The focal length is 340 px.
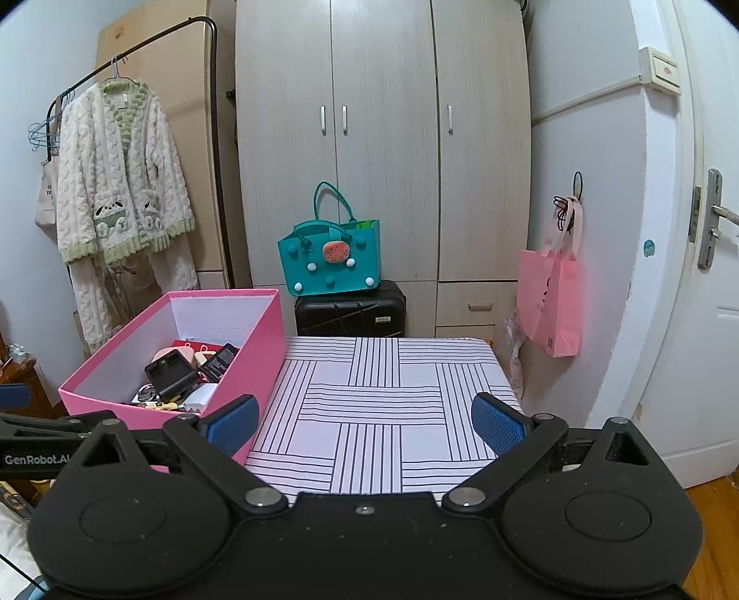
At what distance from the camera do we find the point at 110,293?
1353 mm

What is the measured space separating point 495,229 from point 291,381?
101.4 centimetres

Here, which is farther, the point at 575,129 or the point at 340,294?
the point at 340,294

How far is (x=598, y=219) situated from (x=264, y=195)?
108.0 centimetres

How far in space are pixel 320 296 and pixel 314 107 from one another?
66.9cm

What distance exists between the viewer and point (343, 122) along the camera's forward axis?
3.424 feet

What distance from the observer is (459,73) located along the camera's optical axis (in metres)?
0.945

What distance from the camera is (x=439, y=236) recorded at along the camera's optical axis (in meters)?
1.211

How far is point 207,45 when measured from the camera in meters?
0.963

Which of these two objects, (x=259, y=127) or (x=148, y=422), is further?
(x=259, y=127)

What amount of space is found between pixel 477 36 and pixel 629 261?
37.56 inches

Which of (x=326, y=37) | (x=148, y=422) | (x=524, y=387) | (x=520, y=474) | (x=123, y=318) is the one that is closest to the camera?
(x=520, y=474)

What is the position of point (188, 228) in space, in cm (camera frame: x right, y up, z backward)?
(-67.7, 35.5, -117.6)

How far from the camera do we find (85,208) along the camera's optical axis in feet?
2.529

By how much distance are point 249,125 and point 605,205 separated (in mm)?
1153

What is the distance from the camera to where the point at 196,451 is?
0.228 ft

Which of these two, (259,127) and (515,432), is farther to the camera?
(259,127)

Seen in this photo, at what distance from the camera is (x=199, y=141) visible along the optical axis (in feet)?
3.785

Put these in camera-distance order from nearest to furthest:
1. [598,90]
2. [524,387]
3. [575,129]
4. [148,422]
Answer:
[148,422] < [598,90] < [575,129] < [524,387]

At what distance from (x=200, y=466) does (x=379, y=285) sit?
44.75 inches

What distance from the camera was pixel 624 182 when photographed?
565 millimetres

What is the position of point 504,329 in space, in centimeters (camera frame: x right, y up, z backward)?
(56.3, -3.7, -129.5)

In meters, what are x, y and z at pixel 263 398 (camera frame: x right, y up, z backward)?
(-0.129, -0.100, -0.424)
